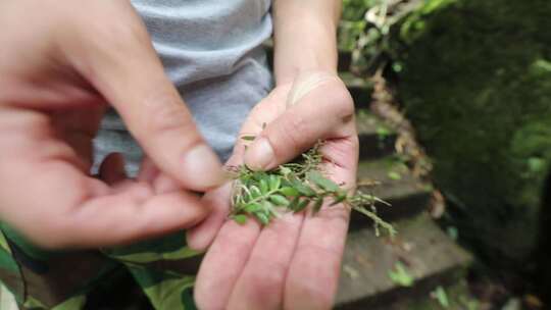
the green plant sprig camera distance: 332 mm
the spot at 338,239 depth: 319 mm
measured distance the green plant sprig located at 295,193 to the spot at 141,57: 112 mm
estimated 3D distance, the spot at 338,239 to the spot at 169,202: 92 mm
